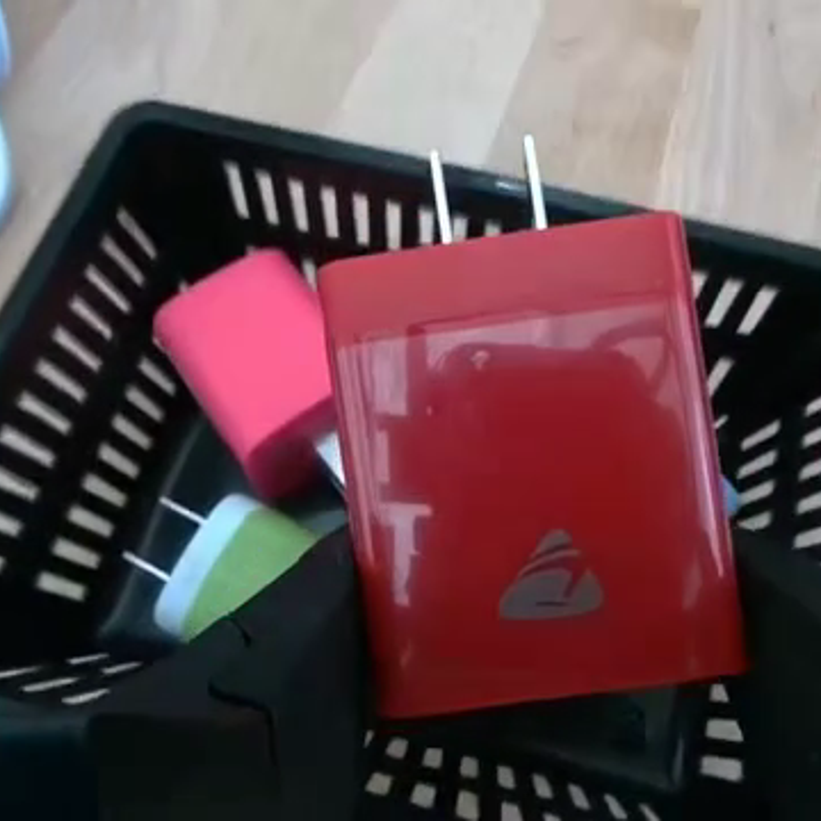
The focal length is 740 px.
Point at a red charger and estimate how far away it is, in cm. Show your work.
Pixel: (541, 537)
Edges: (496, 238), (565, 696)
Apparent size = sqrt((565 - 496)**2 + (696 - 238)**2) = 463 px
Actual size ~ 5.1 cm
Depth = focal length * actual size / apparent size = 740 * 5.1 / 463 = 8.2 cm
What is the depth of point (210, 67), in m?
0.23
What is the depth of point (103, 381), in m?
0.15
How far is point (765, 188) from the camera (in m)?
0.21
